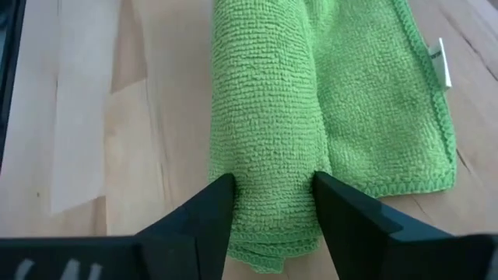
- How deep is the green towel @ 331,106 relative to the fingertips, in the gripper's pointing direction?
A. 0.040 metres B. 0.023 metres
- A.
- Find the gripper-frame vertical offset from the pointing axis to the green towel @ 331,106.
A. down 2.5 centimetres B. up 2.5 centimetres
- B.
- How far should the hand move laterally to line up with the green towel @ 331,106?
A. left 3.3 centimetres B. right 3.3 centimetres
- B.
